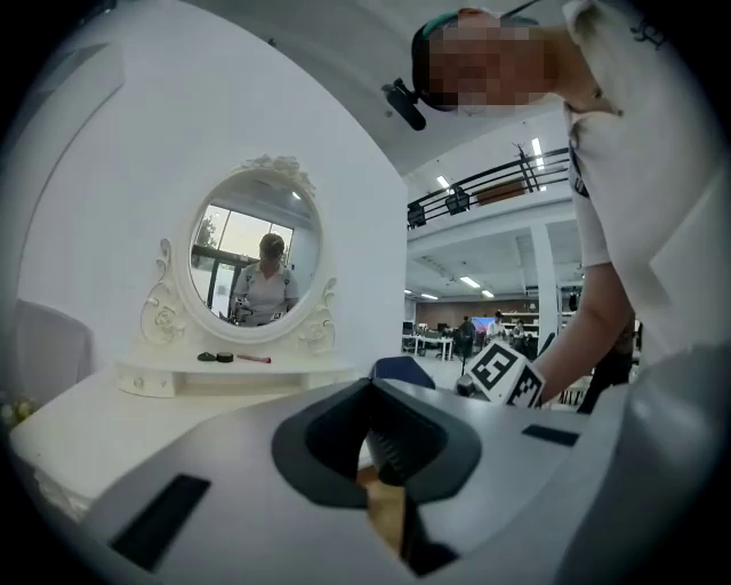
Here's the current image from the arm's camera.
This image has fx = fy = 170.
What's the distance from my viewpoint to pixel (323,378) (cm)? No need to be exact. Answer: 50cm
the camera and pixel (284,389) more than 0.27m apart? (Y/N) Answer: Y
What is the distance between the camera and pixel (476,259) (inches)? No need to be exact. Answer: 124in
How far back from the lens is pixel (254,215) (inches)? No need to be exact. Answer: 20in
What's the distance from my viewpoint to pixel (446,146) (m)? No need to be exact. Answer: 2.82m
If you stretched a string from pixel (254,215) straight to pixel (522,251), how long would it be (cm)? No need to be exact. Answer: 388cm
